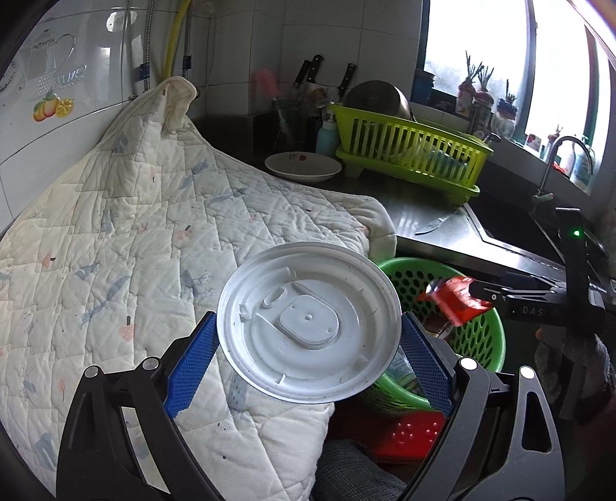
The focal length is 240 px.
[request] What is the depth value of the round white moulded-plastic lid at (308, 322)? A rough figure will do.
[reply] 12 cm
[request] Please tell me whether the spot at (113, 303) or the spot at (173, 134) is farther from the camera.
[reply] the spot at (173, 134)
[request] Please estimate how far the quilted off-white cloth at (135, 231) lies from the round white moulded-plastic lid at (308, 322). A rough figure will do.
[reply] 37 cm
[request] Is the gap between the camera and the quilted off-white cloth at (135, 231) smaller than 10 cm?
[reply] no
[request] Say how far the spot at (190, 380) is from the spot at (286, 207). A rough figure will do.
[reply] 36 cm
